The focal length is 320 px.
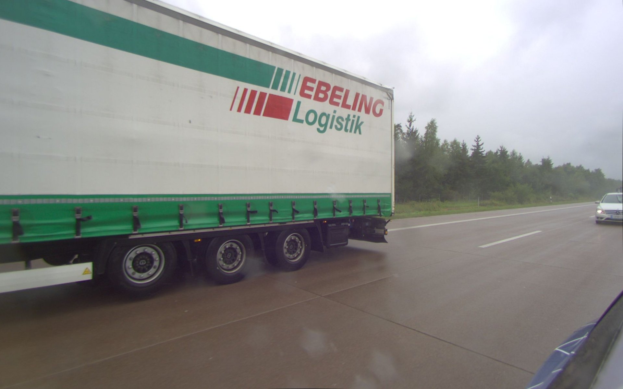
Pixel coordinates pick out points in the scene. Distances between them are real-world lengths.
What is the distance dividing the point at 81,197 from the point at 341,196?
14.8 ft

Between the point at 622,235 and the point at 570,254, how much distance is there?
5941 mm

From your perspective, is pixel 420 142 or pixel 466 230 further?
pixel 420 142

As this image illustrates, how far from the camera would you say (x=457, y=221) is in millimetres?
16591

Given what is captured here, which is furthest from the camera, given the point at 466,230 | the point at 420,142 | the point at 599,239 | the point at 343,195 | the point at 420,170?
the point at 420,142

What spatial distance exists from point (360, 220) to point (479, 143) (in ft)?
205

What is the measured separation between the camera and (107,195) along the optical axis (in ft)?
13.5

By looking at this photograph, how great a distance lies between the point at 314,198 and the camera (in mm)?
6424

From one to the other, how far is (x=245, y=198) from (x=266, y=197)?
427 mm

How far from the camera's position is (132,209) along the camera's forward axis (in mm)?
4282

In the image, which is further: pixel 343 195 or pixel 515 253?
pixel 515 253

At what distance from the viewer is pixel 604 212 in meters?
15.9

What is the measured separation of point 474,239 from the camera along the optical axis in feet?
33.6

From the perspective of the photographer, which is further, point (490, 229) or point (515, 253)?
point (490, 229)

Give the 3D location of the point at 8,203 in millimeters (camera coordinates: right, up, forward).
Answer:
(-3123, -131, 3364)

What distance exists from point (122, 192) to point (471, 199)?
58763mm

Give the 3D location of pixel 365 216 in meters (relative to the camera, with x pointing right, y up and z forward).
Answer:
(1.33, -0.55, 7.36)

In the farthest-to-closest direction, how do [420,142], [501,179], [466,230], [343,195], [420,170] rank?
[501,179]
[420,142]
[420,170]
[466,230]
[343,195]

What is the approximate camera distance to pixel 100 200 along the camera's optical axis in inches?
154

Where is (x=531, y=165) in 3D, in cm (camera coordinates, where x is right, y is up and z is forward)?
(5169, 561, 7420)

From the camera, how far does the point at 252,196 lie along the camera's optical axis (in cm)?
534

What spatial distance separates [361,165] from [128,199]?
4774 mm

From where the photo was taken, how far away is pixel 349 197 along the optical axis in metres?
7.00
